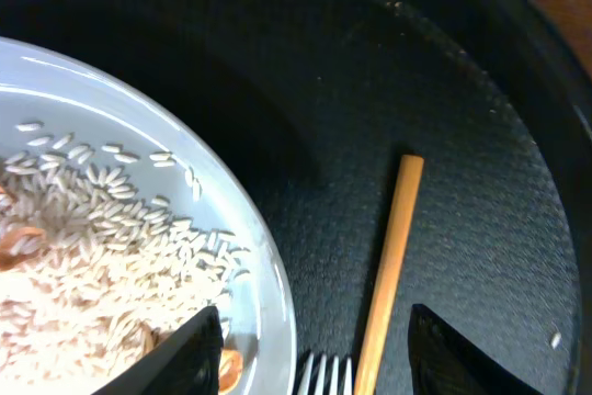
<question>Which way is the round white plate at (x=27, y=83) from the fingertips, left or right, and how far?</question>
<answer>3 in left</answer>
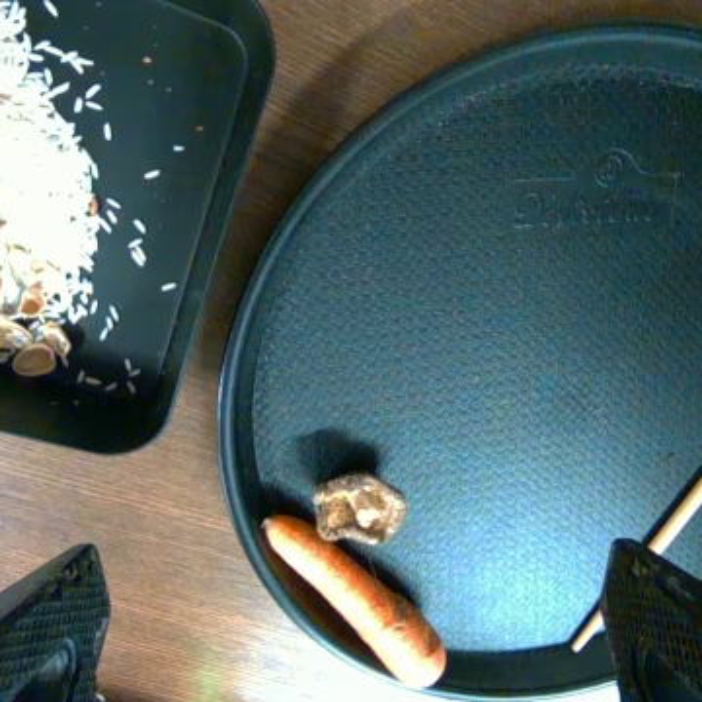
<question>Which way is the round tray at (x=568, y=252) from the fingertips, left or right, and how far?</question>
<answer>4 in right</answer>
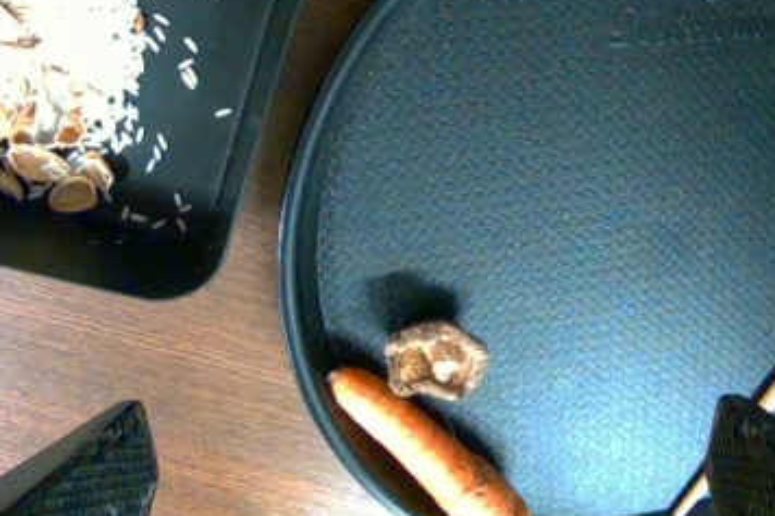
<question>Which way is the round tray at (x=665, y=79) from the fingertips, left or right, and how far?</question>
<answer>4 in right</answer>
